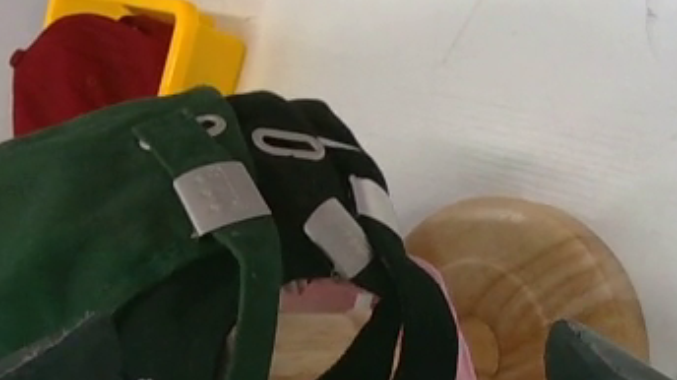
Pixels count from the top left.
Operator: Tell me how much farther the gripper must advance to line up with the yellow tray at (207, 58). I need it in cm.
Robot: 36.3
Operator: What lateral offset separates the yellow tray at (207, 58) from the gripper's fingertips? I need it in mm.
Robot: left 105
